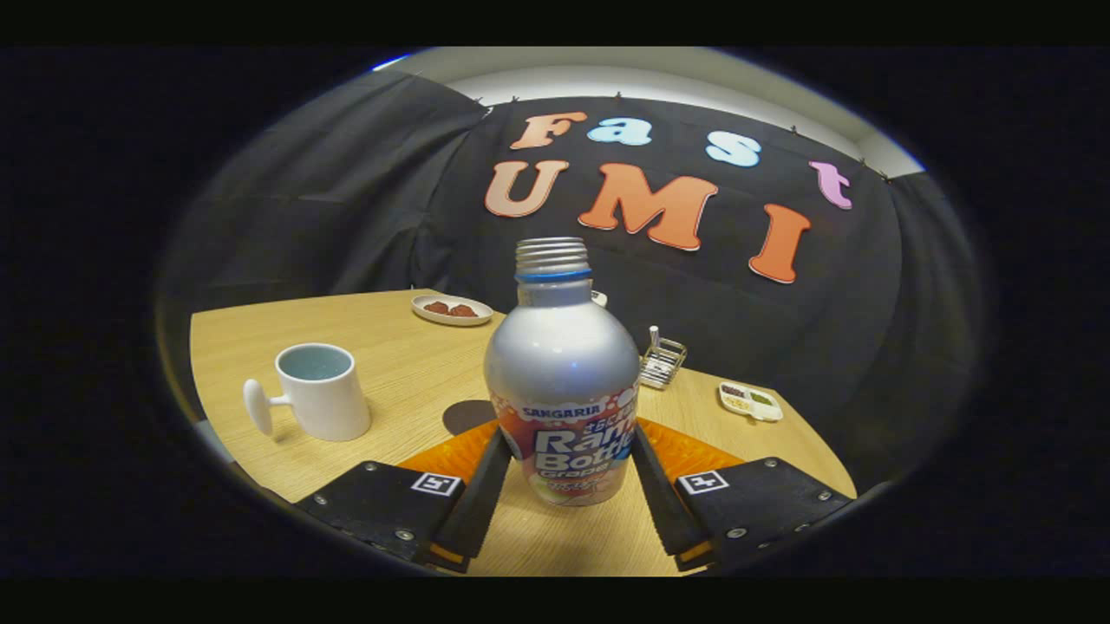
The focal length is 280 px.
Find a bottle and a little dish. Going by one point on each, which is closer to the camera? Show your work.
Bottle: at (564, 382), depth ≈ 9.1 cm
Little dish: at (750, 401), depth ≈ 48.9 cm
Depths: 9.1 < 48.9
Closer: bottle
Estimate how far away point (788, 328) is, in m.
0.643
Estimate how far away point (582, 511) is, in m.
0.187
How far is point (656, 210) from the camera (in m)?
0.717
